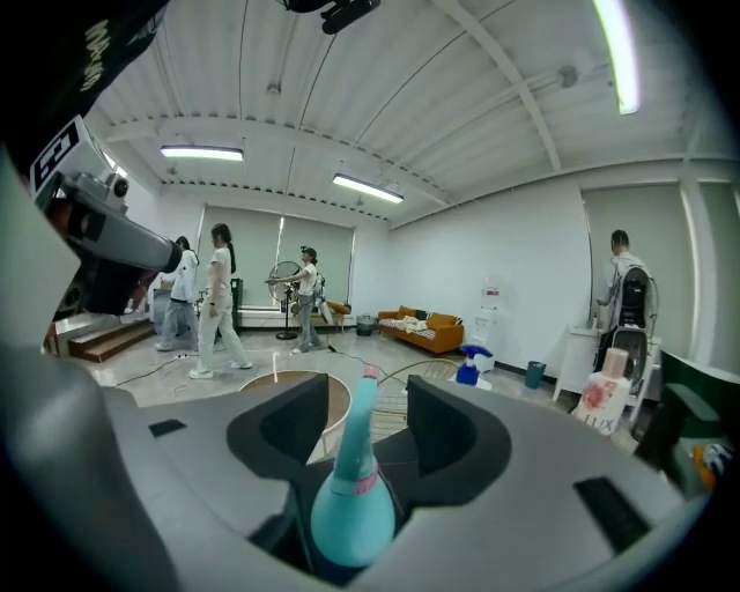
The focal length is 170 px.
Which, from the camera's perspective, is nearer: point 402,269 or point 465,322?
point 465,322

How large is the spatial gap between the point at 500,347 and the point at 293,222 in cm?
450.6

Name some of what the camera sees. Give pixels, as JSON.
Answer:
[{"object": "teal bottle", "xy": [347, 508]}]

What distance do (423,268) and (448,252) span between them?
639mm

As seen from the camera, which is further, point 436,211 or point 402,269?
point 402,269

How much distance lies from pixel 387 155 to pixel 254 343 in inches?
134.89

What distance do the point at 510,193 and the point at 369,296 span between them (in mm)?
3507

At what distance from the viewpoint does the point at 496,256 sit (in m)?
2.240

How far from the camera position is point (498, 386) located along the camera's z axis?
64.32 inches

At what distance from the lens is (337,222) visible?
3.807 metres

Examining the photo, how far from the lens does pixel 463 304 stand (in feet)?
8.944

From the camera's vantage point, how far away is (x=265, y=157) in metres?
1.940

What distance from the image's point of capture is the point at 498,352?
2.120 m

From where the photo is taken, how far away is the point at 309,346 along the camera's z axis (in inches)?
100.80

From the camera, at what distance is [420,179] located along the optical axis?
7.925 ft

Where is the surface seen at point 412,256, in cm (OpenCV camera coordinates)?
(91.2, -84.4, 379.8)

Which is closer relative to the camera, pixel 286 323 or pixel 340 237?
pixel 286 323

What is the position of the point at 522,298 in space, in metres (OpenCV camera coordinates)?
(2.025, 0.070, 1.914)
